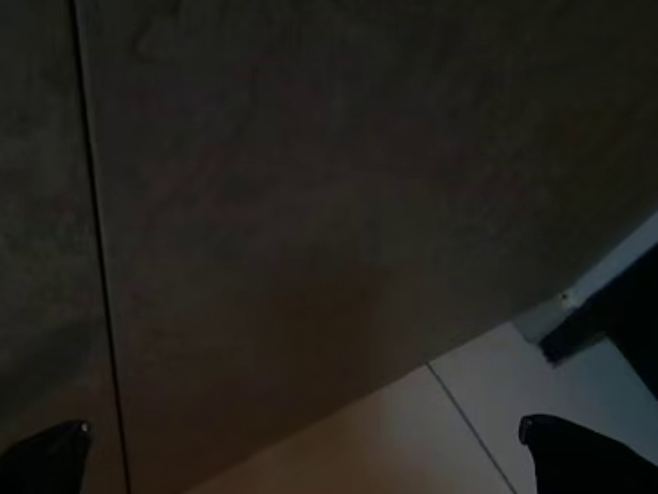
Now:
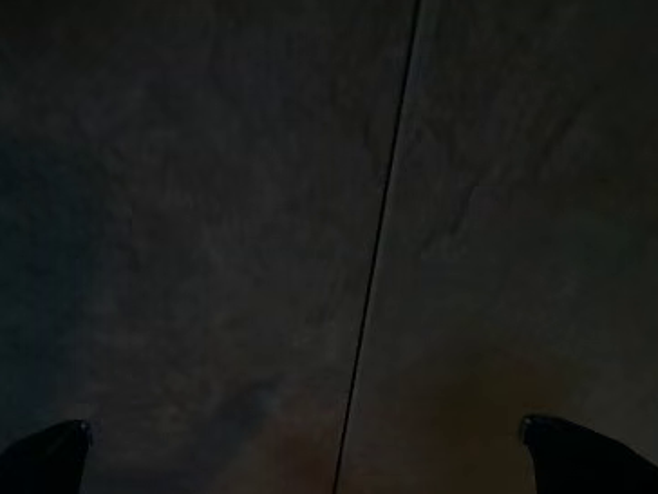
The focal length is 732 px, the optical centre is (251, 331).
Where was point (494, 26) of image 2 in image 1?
out of view
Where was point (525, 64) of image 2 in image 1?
out of view
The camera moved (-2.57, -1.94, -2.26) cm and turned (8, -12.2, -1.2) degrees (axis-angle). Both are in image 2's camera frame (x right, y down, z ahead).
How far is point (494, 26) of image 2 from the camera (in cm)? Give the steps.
Same point in image 1: out of view, so can't triangulate
Depth ≈ 15.0 cm
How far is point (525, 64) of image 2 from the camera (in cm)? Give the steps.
Same point in image 1: out of view, so can't triangulate
Depth ≈ 16.3 cm
